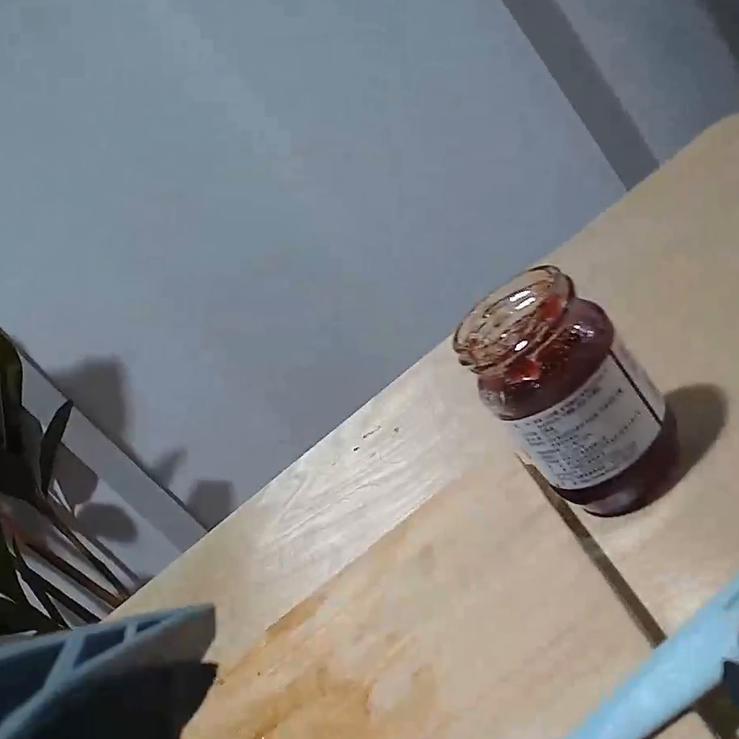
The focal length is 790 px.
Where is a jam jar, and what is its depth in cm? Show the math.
Pixel: (574, 398)
Edges: (498, 289), (645, 503)
Size in pixels = √((645 - 498)² + (503 - 289)²) = 260 px
Actual size ≈ 9.9 cm
Depth = focal length · actual size / size in pixels = 790 · 9.9 / 260 = 30.1 cm
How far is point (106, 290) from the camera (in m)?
1.731
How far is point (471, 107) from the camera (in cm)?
159.7
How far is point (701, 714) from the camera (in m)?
0.199
